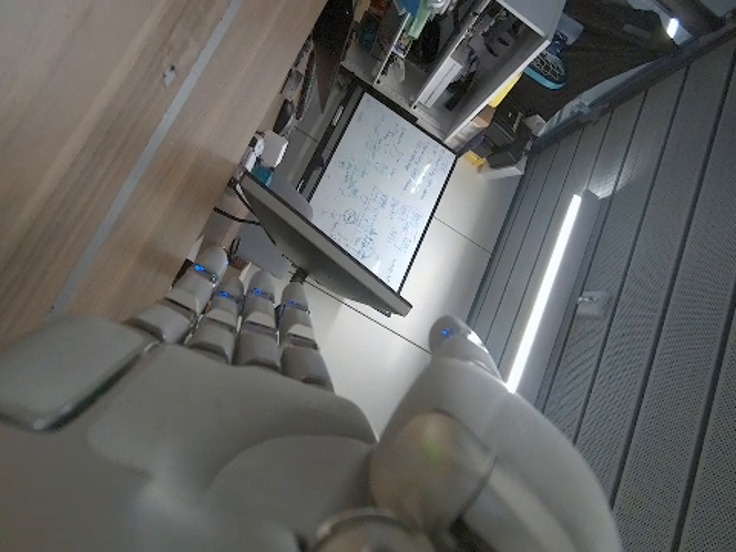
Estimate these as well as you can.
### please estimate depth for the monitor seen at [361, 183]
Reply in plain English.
Relative to the camera, the monitor seen at [361, 183] sits at a depth of 1.81 m.

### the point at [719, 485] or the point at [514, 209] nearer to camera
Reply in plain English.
Weighing the point at [719, 485] against the point at [514, 209] for camera distance, the nearer is the point at [719, 485].

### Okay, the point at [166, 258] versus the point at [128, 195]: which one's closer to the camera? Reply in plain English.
In the depth comparison of the point at [166, 258] and the point at [128, 195], the closer one is the point at [128, 195].

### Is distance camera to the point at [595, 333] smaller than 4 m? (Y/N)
Y

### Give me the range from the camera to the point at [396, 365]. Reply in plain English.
The photo places the point at [396, 365] at a depth of 2.36 m.

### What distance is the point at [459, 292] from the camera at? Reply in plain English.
The point at [459, 292] is at a depth of 2.45 m.

